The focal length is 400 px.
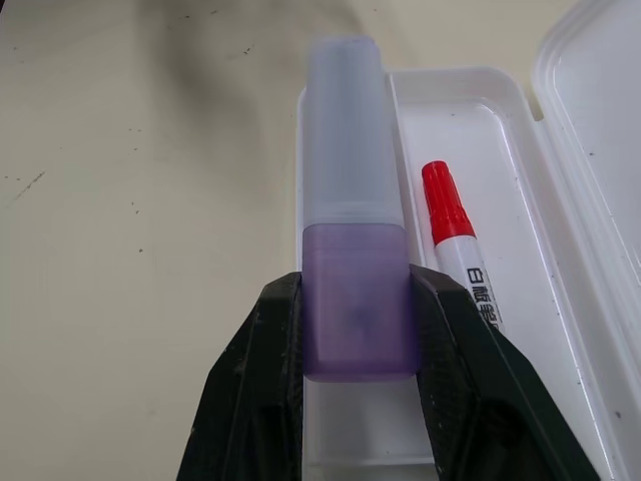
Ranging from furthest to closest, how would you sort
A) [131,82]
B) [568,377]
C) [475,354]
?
[131,82], [568,377], [475,354]

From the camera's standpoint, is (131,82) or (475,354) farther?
(131,82)

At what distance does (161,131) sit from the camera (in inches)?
6.88

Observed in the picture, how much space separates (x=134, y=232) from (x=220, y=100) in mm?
72

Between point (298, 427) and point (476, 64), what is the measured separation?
0.181 meters

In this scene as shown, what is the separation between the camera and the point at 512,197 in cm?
14.9

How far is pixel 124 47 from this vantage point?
0.661 feet

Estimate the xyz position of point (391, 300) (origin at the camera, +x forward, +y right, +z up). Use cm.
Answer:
(8.9, 1.7, -1.3)

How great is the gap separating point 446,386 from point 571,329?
80mm

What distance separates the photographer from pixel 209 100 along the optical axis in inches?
7.13

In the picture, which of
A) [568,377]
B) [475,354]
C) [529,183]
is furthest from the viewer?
[529,183]

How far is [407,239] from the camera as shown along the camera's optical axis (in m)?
0.100

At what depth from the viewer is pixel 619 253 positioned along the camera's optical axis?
11.6 centimetres

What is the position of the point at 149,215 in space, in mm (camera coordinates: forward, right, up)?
(156, -66, 10)

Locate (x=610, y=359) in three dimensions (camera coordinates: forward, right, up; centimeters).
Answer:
(11.3, 8.6, -3.5)

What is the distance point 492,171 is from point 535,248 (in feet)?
0.114

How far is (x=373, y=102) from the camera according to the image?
4.74 inches

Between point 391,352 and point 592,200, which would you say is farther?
point 592,200

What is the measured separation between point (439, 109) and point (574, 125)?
52 millimetres

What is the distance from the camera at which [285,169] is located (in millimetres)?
160

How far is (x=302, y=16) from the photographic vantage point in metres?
0.206

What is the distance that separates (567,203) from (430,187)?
4.6 cm

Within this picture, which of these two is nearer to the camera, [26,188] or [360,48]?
[360,48]
